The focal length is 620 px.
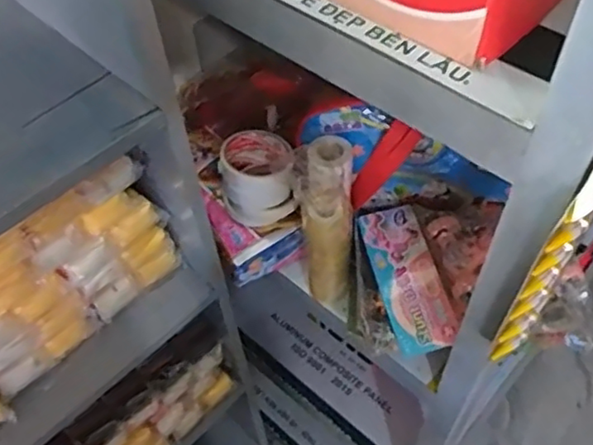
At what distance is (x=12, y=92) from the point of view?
55.9 centimetres

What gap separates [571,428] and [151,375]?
1540 mm

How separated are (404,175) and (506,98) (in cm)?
35.0

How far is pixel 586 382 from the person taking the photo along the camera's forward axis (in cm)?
198.4

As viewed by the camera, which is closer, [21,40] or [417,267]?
[21,40]

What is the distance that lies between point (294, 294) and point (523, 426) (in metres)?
1.060

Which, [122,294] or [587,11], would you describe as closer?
[587,11]

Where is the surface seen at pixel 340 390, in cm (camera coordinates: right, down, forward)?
(8.7, 33.5, 123.5)

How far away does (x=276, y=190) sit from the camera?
756mm

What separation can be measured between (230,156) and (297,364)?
62.4 centimetres

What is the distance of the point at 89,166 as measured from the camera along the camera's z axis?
0.514 metres

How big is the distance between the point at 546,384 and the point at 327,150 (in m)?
1.590

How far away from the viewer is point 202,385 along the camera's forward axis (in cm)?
97.6

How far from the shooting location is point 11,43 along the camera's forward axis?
0.596m

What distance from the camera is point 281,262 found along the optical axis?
2.760 ft

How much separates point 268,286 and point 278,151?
0.589m

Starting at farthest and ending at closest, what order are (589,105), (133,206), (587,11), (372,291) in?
(372,291)
(133,206)
(589,105)
(587,11)

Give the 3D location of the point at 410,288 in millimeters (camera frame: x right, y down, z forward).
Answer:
(134, 77, 730)

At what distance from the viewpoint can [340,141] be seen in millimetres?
719

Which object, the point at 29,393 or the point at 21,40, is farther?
the point at 29,393

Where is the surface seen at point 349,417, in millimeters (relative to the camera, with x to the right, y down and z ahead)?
(103, 379, 1209)

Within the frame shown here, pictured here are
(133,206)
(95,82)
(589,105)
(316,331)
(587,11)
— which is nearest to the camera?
(587,11)

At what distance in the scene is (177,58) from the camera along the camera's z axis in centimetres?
100.5
